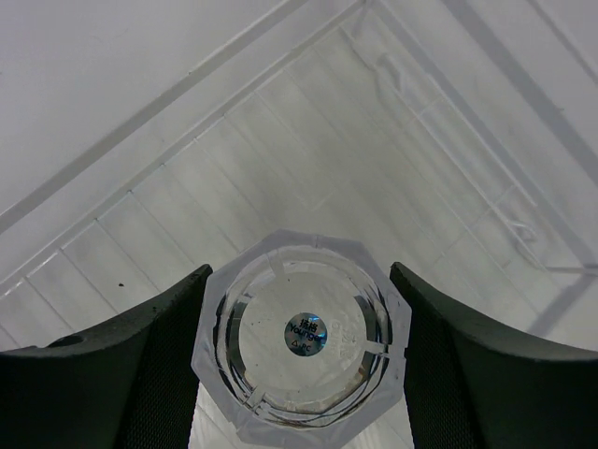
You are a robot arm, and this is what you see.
Input: What distance separates the spot at column 507, row 82 from the camera?
Output: 326 mm.
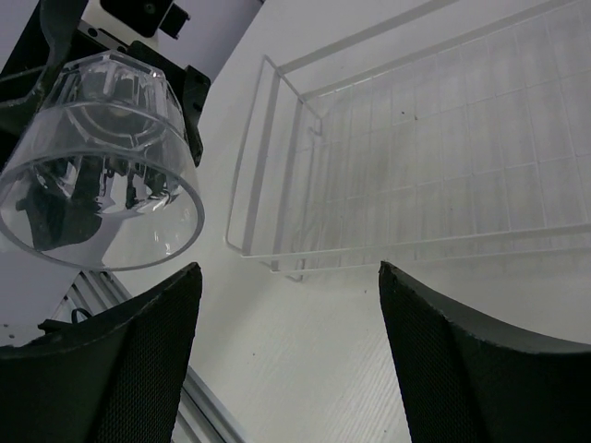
Input: What distance separates the spot at column 387, row 36 from the camera?
Output: 537 mm.
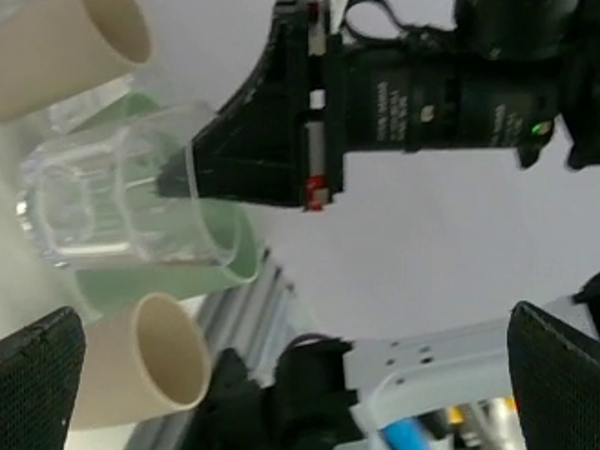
Input: What distance separates the spot at column 405, row 121 from the camera?
Output: 349 mm.
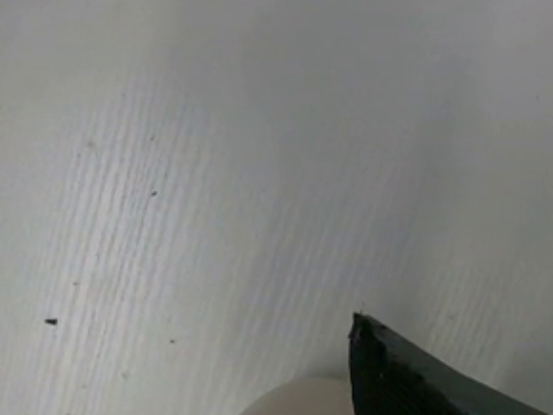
Input: What distance separates the spot at column 259, row 220 from the camera?
Output: 332 mm.
